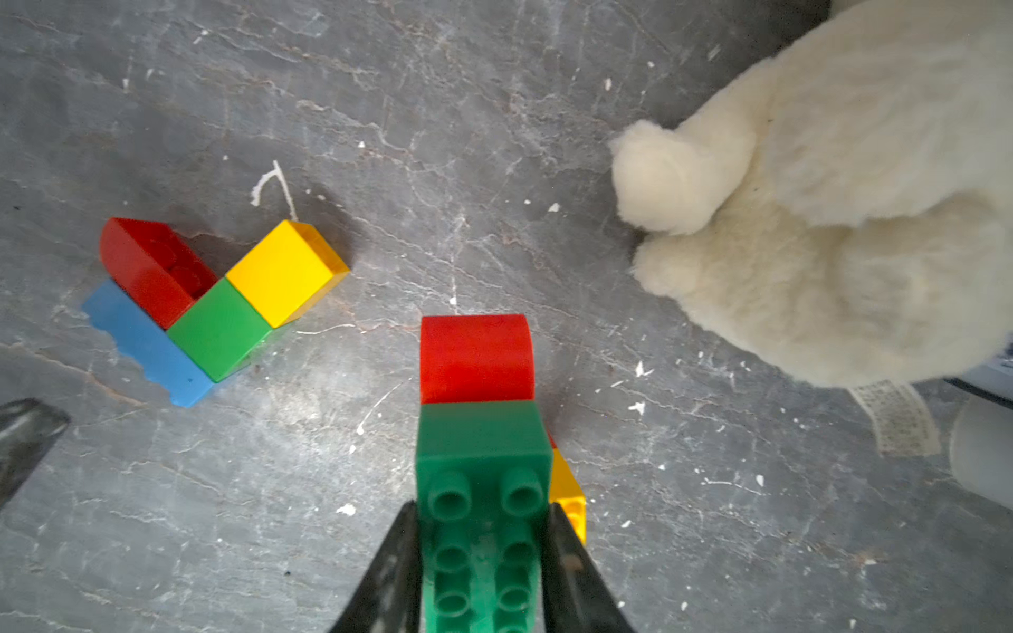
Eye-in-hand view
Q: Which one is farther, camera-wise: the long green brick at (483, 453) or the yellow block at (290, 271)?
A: The yellow block.
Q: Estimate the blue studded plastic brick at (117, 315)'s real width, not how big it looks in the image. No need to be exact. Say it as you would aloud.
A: Nineteen millimetres.
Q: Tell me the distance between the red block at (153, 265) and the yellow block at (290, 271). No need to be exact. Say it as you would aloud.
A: Sixty-one millimetres.
